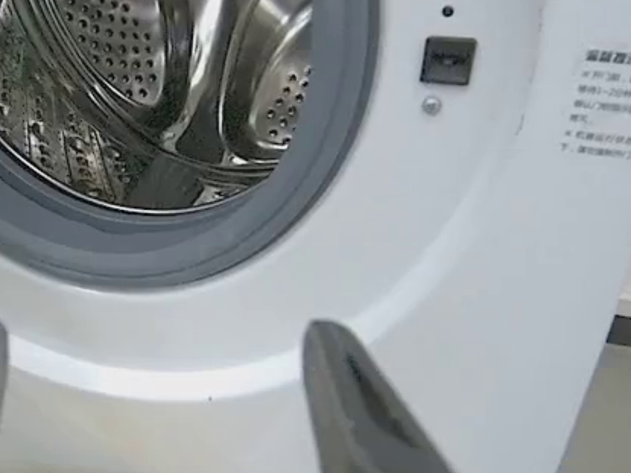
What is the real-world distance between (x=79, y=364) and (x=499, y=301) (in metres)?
0.286

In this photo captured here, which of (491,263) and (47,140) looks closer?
(491,263)

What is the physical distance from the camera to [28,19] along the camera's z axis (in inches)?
30.92

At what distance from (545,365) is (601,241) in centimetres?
7.8

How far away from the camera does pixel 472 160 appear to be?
39.5 cm

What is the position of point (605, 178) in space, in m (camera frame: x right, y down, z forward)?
(0.125, -0.025, 0.368)

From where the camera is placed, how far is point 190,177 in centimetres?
79.2

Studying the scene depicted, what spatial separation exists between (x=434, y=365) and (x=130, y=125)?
0.525 meters

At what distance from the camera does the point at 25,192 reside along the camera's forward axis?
523mm

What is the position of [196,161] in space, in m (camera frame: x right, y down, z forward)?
(-0.134, -0.085, 0.844)

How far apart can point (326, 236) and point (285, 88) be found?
0.381 metres

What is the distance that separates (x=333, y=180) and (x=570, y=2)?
0.452ft

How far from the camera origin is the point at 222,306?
470mm

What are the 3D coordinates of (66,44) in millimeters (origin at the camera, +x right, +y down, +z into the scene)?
(-276, -217, 813)

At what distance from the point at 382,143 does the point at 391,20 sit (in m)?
0.061

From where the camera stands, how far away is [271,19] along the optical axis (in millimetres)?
754

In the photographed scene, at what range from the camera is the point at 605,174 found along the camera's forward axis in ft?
1.206

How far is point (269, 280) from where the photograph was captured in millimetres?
454

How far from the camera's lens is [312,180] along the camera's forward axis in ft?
1.361
